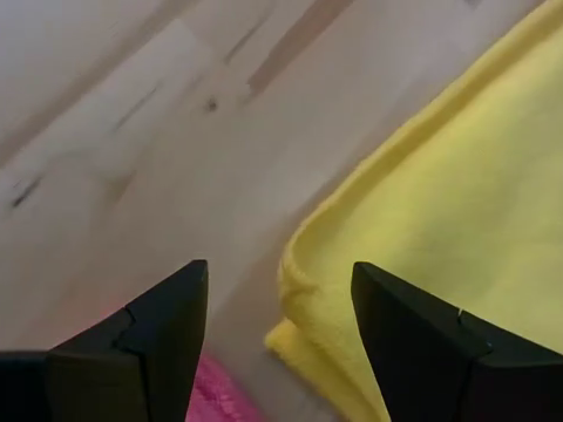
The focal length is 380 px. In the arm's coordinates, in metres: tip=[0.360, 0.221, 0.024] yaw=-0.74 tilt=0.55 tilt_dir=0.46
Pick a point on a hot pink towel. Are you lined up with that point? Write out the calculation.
Hot pink towel: at (219, 403)
Going straight down, the gripper lands at: (261, 279)
Offset right in the picture ≈ -0.015 m
Offset up in the picture ≈ -0.042 m
Picture right, in the arm's axes = (cos(yaw), sin(yaw)) = (cos(-0.74), sin(-0.74)) = (0.738, -0.674)
Picture up, in the arm's axes = (-sin(yaw), cos(yaw)) = (0.674, 0.738)
Move = offset right · picture right + offset up · picture up = -0.015 · (0.738, -0.674) + (-0.042) · (0.674, 0.738) = (-0.039, -0.021) m
Goal = tip + move = (0.360, 0.221) + (-0.039, -0.021) = (0.321, 0.200) m
Length of the move = √((-0.039)² + (-0.021)²) = 0.044 m
Lined up (within 0.02 m)? 0.044 ≥ 0.02, so no
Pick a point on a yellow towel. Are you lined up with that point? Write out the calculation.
Yellow towel: at (480, 206)
Going straight down, the gripper lands at: (261, 279)
Offset right in the picture ≈ 0.094 m
Offset up in the picture ≈ 0.030 m
Picture right, in the arm's axes = (cos(yaw), sin(yaw)) = (cos(-0.74), sin(-0.74)) = (0.738, -0.674)
Picture up, in the arm's axes = (-sin(yaw), cos(yaw)) = (0.674, 0.738)
Move = offset right · picture right + offset up · picture up = 0.094 · (0.738, -0.674) + 0.030 · (0.674, 0.738) = (0.090, -0.041) m
Goal = tip + move = (0.360, 0.221) + (0.090, -0.041) = (0.450, 0.180) m
Length of the move = √(0.090² + (-0.041)²) = 0.099 m
Lined up (within 0.02 m)? 0.099 ≥ 0.02, so no
